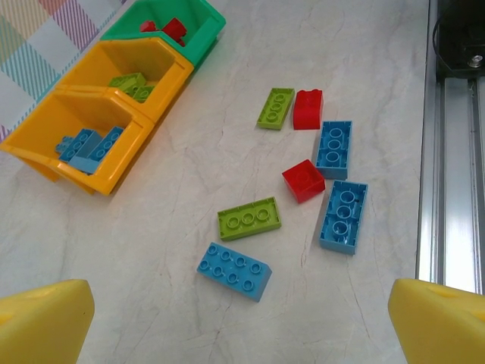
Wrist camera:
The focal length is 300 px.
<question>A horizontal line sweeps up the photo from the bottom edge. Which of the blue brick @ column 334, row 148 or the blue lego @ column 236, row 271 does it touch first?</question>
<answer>The blue lego</answer>
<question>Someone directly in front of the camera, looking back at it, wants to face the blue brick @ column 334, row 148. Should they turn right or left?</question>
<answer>Left</answer>
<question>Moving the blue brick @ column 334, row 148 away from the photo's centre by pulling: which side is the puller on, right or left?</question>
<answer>Right</answer>
